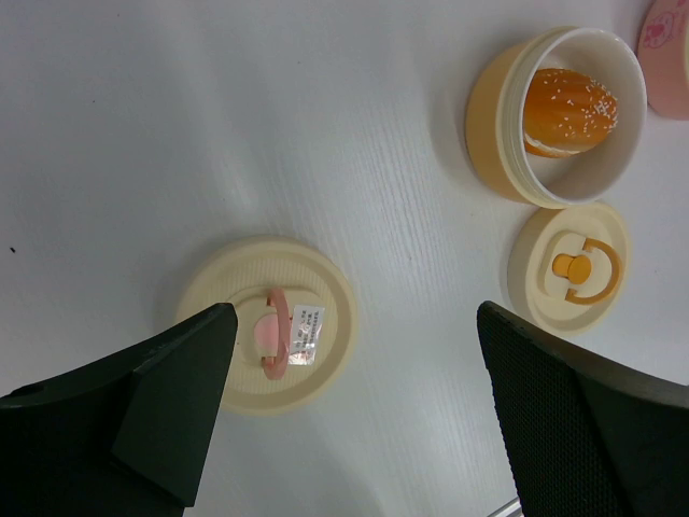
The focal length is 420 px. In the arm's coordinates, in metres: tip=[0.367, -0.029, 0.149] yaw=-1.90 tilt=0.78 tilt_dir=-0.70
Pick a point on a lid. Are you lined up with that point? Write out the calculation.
Lid: at (266, 275)
Where the gripper would land, going straight down: (290, 261)
Error right in the image ≈ -0.015 m
Error up in the image ≈ -0.007 m
Image right, in the arm's axes = (cos(yaw), sin(yaw)) = (cos(-1.90), sin(-1.90)) = (-0.323, -0.946)
Image up, in the arm's axes = (-sin(yaw), cos(yaw)) = (0.946, -0.323)
Move = error right × image right + error up × image up = -0.015 × (-0.323, -0.946) + (-0.007) × (0.946, -0.323) = (-0.002, 0.016) m
Goal = tip + move = (0.367, -0.029) + (-0.002, 0.016) = (0.365, -0.013) m
Length of the move = √((-0.002)² + 0.016²) = 0.016 m
Lined up (within 0.02 m)? 0.016 < 0.02, so yes
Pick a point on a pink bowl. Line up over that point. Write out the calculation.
Pink bowl: at (663, 40)
Where the gripper would land, going straight down: (290, 261)
Error right in the image ≈ 0.288 m
Error up in the image ≈ 0.156 m
Image right, in the arm's axes = (cos(yaw), sin(yaw)) = (cos(-1.90), sin(-1.90)) = (-0.323, -0.946)
Image up, in the arm's axes = (-sin(yaw), cos(yaw)) = (0.946, -0.323)
Move = error right × image right + error up × image up = 0.288 × (-0.323, -0.946) + 0.156 × (0.946, -0.323) = (0.055, -0.323) m
Goal = tip + move = (0.367, -0.029) + (0.055, -0.323) = (0.422, -0.352) m
Length of the move = √(0.055² + (-0.323)²) = 0.328 m
Already lined up (within 0.02 m)? 0.328 ≥ 0.02, so no
